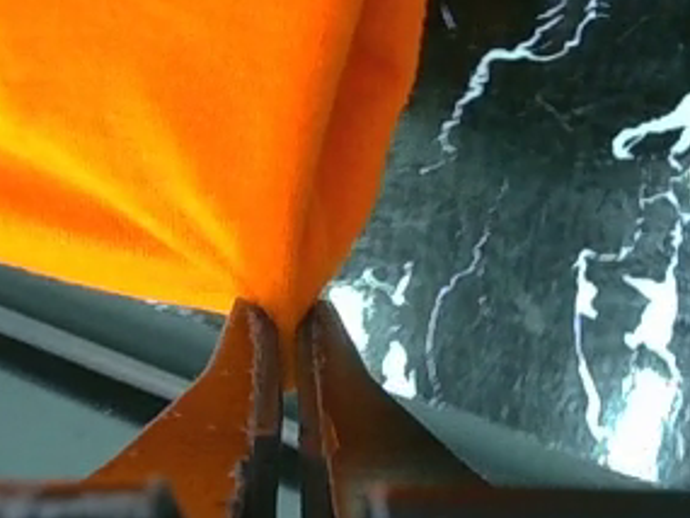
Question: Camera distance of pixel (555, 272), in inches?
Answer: about 7.0 in

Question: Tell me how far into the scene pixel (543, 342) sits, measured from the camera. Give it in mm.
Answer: about 186 mm

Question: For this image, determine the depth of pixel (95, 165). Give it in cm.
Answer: about 15.6 cm

